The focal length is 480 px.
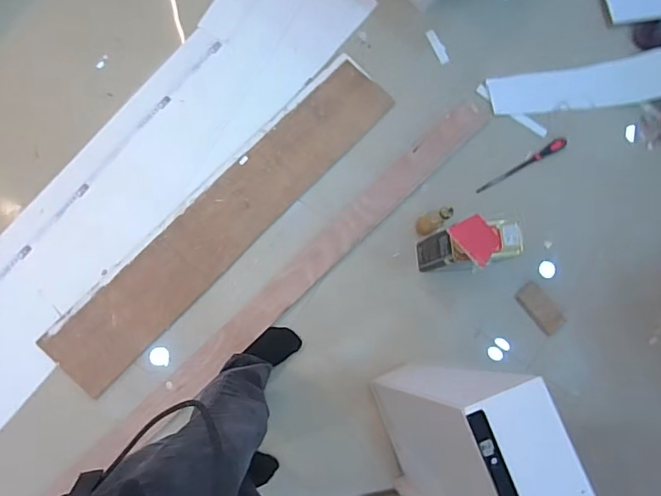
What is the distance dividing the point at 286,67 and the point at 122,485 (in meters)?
1.180

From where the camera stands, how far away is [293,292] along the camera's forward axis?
4.178 feet

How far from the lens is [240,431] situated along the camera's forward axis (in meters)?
0.691

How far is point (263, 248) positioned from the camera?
1274 mm

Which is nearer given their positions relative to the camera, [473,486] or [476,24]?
[473,486]

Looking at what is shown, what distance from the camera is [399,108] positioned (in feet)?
4.613

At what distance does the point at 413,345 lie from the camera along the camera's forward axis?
127.6 cm

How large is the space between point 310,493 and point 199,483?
30.07 inches

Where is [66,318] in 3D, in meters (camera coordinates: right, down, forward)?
(-0.672, 0.179, 1.183)

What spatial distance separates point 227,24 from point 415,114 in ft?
1.934

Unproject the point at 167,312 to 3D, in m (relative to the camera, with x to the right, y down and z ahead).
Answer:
(-0.425, 0.168, 1.228)

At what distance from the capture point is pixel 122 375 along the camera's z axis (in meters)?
1.187

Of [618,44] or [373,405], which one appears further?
[618,44]

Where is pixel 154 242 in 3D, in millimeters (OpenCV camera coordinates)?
(-462, -13, 1241)

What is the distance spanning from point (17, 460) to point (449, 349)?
45.61 inches

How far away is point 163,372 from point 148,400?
77mm

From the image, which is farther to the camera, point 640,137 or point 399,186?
point 640,137

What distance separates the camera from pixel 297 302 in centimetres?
127.3

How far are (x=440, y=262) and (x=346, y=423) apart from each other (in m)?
0.487

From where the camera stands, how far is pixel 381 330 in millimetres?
1275

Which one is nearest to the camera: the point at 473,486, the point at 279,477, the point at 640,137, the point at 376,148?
the point at 473,486

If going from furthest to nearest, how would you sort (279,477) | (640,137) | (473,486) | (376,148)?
(640,137) > (376,148) > (279,477) > (473,486)

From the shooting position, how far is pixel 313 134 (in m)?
1.348
